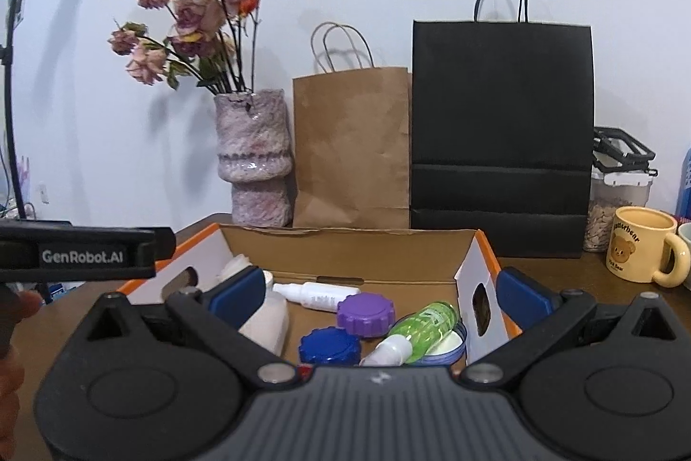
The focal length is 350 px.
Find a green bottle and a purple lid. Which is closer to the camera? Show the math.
Green bottle: pixel (408, 341), depth ≈ 24.2 cm
Purple lid: pixel (366, 315), depth ≈ 29.8 cm
Comparison: 24.2 < 29.8
Closer: green bottle
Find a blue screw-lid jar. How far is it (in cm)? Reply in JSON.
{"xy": [326, 345], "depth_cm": 27.7}
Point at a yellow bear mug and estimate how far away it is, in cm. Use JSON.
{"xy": [644, 240], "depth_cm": 35.0}
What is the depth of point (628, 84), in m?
0.484
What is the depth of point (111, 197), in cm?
85.0
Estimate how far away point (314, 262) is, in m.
0.427
